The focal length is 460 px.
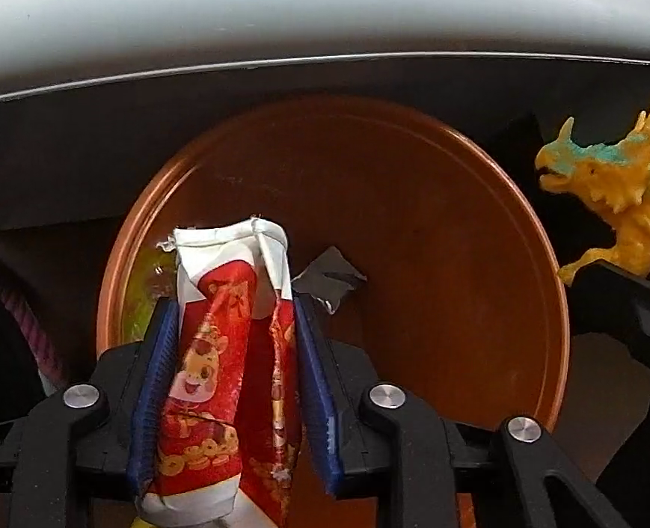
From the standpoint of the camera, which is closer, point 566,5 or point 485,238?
point 566,5

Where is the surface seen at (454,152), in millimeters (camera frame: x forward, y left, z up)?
(236, -71, 57)

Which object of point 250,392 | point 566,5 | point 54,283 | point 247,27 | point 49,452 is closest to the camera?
point 49,452

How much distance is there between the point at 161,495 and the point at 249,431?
24 mm

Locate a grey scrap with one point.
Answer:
[331, 277]

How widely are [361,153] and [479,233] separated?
0.284 feet

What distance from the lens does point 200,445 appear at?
0.083 metres

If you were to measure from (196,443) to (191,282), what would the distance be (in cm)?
3.5

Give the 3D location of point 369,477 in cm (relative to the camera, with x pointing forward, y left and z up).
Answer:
(7.3, -0.9, -3.7)

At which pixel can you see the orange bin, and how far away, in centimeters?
[496,239], 25.9 centimeters

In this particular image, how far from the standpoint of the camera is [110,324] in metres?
0.169

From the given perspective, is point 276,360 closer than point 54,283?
Yes

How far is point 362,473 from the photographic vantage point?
0.072 metres

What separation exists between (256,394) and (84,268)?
1.290 ft

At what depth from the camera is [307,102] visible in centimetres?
20.8

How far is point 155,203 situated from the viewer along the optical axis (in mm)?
187

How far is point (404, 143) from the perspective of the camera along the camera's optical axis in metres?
0.239

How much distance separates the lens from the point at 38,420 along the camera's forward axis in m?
0.066

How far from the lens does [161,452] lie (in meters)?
0.081
